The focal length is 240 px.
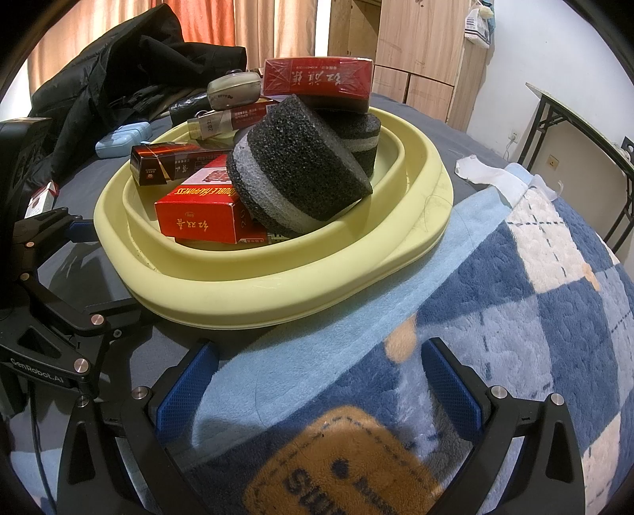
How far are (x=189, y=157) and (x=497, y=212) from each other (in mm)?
252

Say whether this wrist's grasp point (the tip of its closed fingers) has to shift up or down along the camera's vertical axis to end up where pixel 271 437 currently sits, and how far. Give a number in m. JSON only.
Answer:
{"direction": "down", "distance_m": 0.023}

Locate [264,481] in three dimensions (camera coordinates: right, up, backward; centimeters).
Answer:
(-2.0, -7.4, -6.2)

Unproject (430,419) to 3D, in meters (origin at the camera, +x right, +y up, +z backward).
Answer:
(0.044, -0.057, -0.077)

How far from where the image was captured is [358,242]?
0.091 meters

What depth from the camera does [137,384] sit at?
88 millimetres

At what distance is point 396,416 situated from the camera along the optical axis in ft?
0.257

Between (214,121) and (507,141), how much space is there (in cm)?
197.6

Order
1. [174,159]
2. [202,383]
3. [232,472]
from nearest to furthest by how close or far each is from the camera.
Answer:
[232,472] → [202,383] → [174,159]

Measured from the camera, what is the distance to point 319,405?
0.270 feet

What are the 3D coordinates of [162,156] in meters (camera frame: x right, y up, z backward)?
(-0.116, 0.089, -0.138)

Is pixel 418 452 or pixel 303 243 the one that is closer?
pixel 418 452

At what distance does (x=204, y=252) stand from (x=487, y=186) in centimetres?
24.4

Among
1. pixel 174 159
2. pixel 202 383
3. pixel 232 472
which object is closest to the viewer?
pixel 232 472

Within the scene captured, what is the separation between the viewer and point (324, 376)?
0.090m

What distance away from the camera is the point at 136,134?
253 millimetres

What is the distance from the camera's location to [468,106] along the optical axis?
119.1 centimetres

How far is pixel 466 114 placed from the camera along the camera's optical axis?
1.252 metres

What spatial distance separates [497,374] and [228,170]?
0.501 feet

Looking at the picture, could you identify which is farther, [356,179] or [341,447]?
[356,179]

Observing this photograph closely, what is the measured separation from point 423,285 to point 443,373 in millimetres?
49

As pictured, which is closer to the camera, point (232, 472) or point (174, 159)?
point (232, 472)

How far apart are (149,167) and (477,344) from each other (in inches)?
9.13

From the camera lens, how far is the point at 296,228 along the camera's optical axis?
0.113 m

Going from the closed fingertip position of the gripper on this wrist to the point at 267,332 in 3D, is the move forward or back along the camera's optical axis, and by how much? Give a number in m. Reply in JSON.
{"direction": "back", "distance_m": 0.026}

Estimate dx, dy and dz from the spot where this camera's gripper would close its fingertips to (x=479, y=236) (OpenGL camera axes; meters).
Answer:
(0.107, 0.063, -0.009)

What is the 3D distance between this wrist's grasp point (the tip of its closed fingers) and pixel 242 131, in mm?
193
